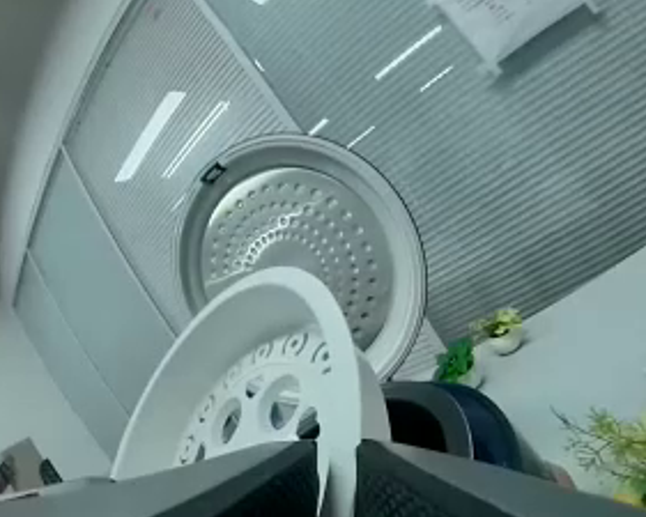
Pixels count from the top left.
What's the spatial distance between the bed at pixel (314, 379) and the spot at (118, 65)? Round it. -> I'd need a view that shows the bed, and this one doesn't.
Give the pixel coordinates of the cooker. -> (454, 423)
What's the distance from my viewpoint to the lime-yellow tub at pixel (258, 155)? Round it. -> This photo doesn't show any lime-yellow tub.
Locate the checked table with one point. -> I don't see the checked table anywhere in the frame.
